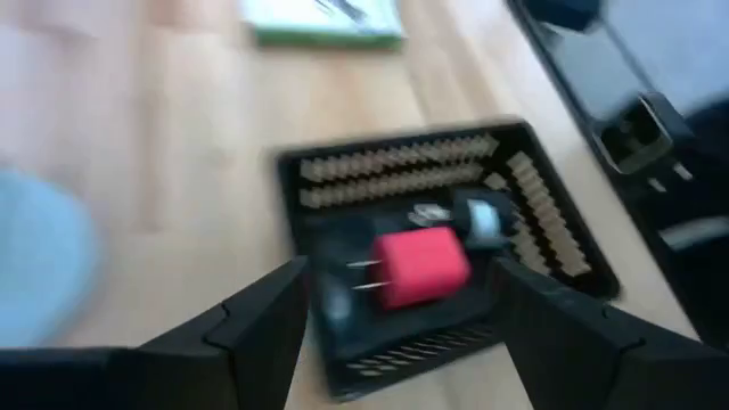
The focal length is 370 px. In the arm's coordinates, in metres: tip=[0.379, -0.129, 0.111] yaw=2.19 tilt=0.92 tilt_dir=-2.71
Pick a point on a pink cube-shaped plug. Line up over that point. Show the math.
Pink cube-shaped plug: pixel (420, 265)
Spot straight below the gripper: (344, 342)
Error right in the picture ≈ 0.033 m
Error up in the picture ≈ 0.032 m
Picture right, in the arm's axes = (cos(yaw), sin(yaw)) = (cos(2.19), sin(2.19)) = (-0.580, 0.814)
Picture up, in the arm's axes = (-sin(yaw), cos(yaw)) = (-0.814, -0.580)
Move = error right · picture right + error up · picture up = 0.033 · (-0.580, 0.814) + 0.032 · (-0.814, -0.580) = (-0.045, 0.008) m
Target = tip + move = (0.379, -0.129) + (-0.045, 0.008) = (0.334, -0.121) m
Length of the move = √((-0.045)² + 0.008²) = 0.046 m
Lined up before moving (within 0.02 m)? 0.046 ≥ 0.02, so no
